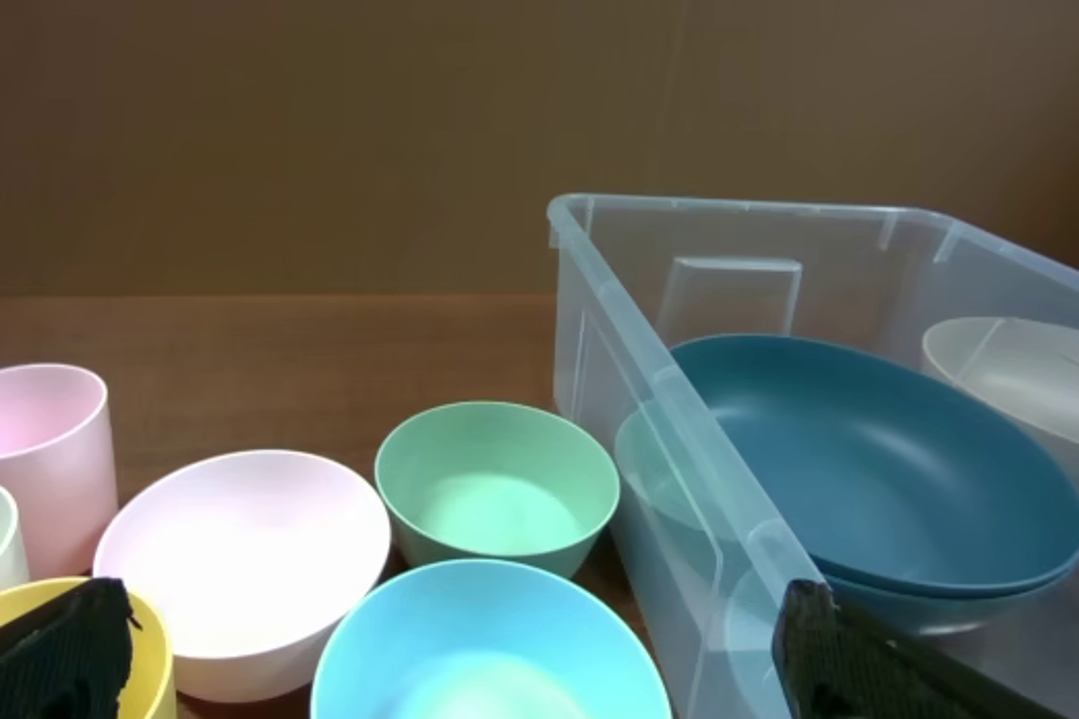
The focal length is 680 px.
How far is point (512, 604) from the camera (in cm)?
27.3
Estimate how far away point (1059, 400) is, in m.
0.358
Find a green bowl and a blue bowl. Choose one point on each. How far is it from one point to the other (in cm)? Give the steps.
Green bowl: pixel (500, 487), depth ≈ 38.2 cm
Blue bowl: pixel (481, 655), depth ≈ 27.8 cm
Difference across the image ≈ 5.4 cm
Depth difference = 38.2 − 27.8 = 10.4 cm
Straight-line distance = √(difference across the image² + depth difference²) = √(5.4² + 10.4²) = 11.7 cm
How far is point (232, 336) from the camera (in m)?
0.531
